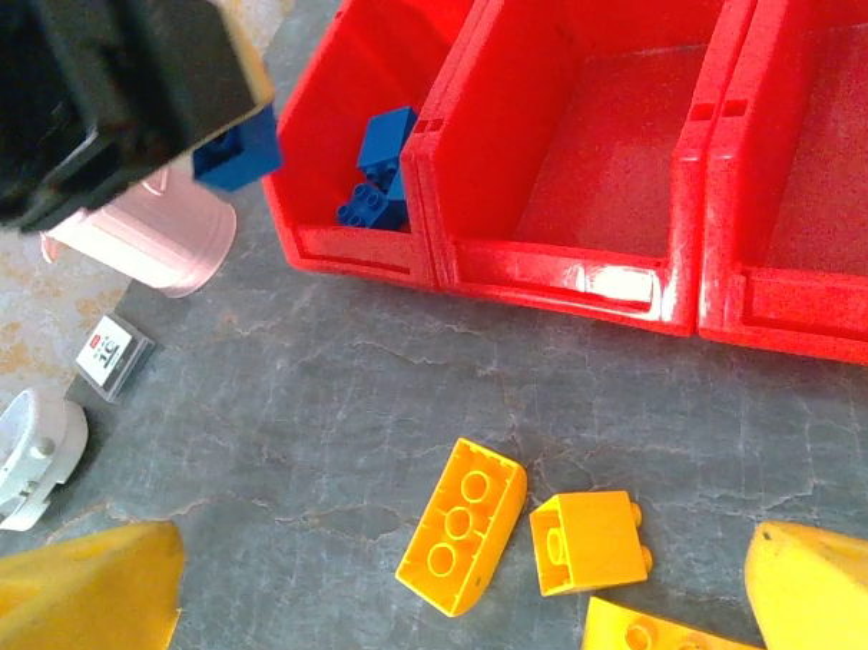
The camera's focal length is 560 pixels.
> aligned with the yellow brick located at [469, 518] within 1.9 in? True or false?
false
> please estimate depth for the yellow brick located at [469, 518]
Measure in inches. Number only.
9
